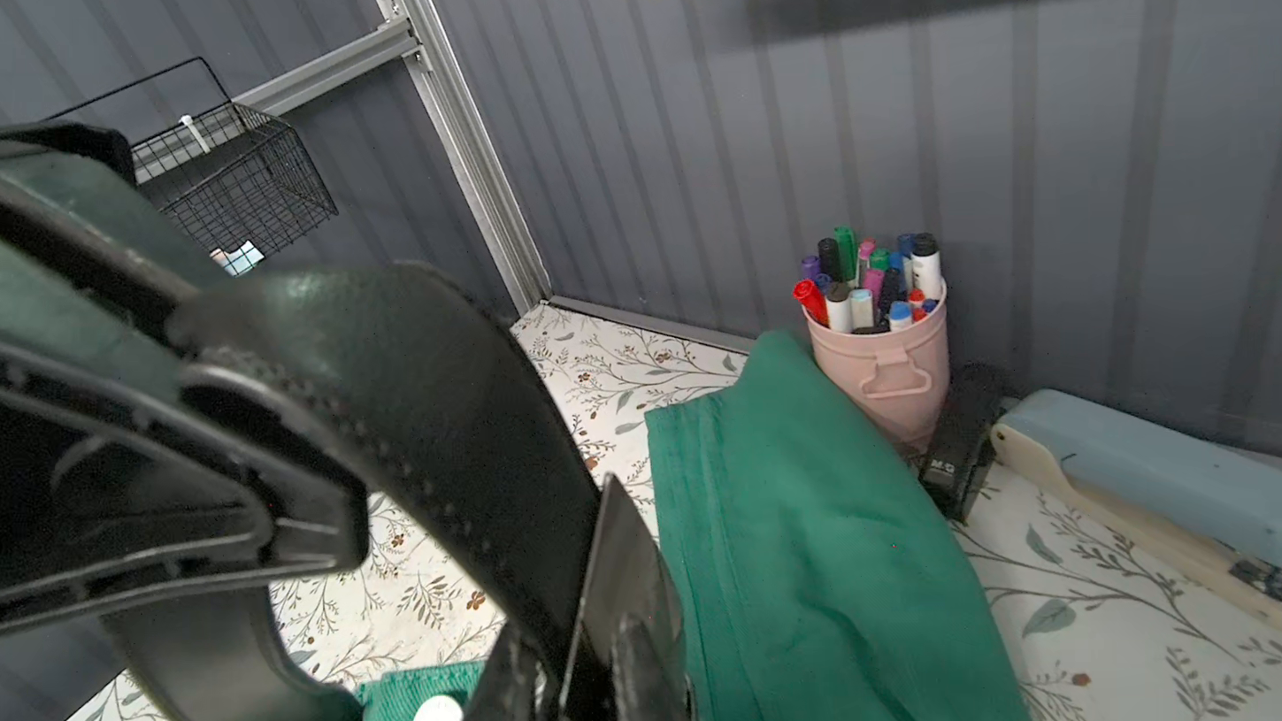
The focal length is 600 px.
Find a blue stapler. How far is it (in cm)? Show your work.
Position in the image: (1235, 522)
Edge pixels: (1139, 545), (1198, 439)
Span in the image = sqrt((1198 - 1139)^2 + (545 - 439)^2) = 121 px
Physical span ≈ 6.5 cm
Depth = focal length * physical span / span in the image = 600 * 6.5 / 121 = 32.2 cm
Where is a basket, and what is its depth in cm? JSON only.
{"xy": [226, 172], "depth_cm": 59.3}
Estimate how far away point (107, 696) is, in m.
0.556
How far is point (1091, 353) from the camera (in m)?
0.417
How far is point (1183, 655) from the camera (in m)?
0.302
